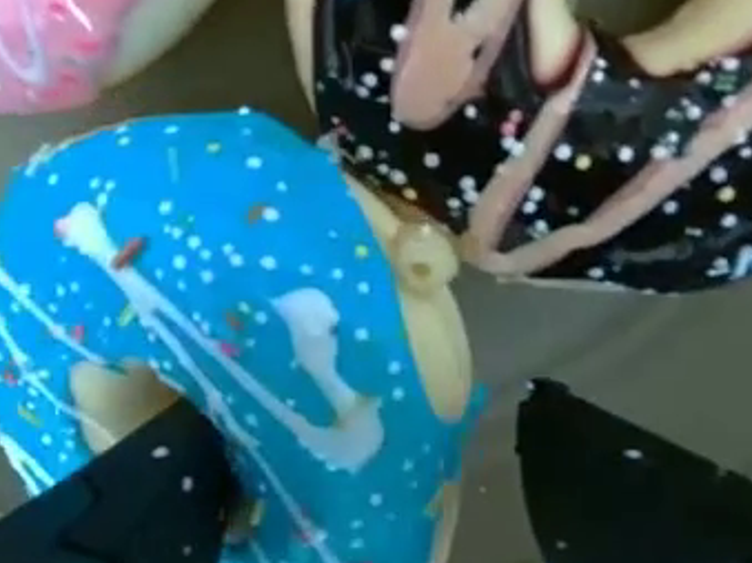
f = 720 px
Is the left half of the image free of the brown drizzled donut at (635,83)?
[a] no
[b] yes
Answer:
b
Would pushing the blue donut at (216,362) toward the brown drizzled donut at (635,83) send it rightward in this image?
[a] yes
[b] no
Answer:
a
